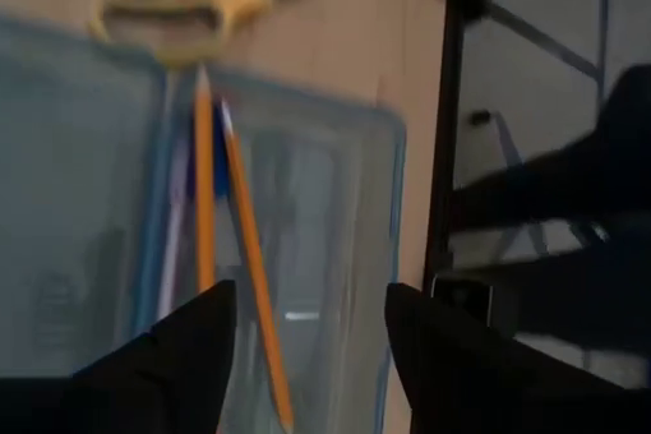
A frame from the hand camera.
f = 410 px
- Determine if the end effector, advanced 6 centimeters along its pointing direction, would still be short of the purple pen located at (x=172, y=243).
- Yes
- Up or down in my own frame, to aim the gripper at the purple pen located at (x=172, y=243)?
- Down
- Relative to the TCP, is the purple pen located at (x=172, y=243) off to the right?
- No
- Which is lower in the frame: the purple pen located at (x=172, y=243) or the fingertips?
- The fingertips
